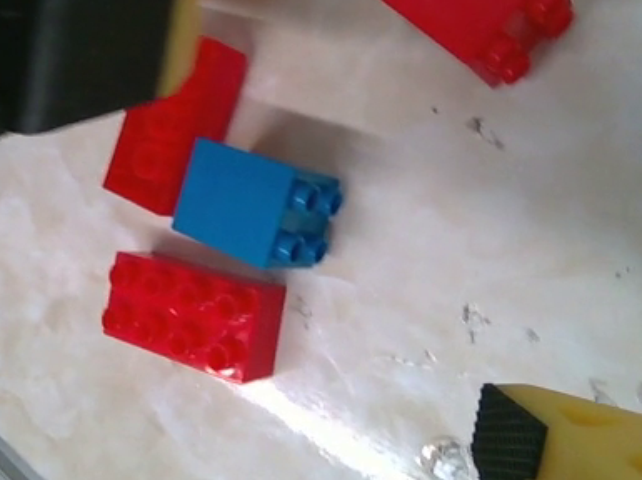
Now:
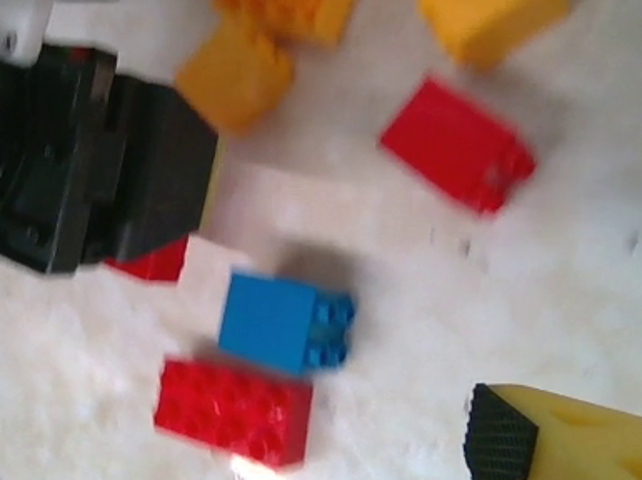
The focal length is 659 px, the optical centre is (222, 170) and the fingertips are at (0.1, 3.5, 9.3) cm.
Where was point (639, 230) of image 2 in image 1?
out of view
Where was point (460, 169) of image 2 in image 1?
[474, 19]
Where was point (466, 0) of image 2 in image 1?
out of view
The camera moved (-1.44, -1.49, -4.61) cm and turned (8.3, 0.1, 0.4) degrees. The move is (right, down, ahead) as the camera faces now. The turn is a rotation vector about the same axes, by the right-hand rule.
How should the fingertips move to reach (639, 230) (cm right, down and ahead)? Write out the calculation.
In image 1: out of view, so can't triangulate
Depth ≈ 21.1 cm
Right of the camera ≈ 13.6 cm
Down from the camera ≈ 2.0 cm
Offset = (right, down, depth) - fingertips = (13.6, 2.0, 21.1) - (0.1, 3.5, 9.3) = (13.5, -1.5, 11.8) cm
Between the fingers? no
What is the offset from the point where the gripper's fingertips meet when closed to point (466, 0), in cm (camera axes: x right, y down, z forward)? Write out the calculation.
In image 1: out of view, so can't triangulate
Depth ≈ 22.9 cm
Right of the camera = (x - centre x) * depth / focal length = (466 - 222) * 22.9 / 659 = 8.5 cm
Down from the camera = (y - centre y) * depth / focal length = (0 - 170) * 22.9 / 659 = -5.9 cm
Offset = (right, down, depth) - fingertips = (8.5, -5.9, 22.9) - (0.1, 3.5, 9.3) = (8.4, -9.4, 13.6) cm
Between the fingers? no
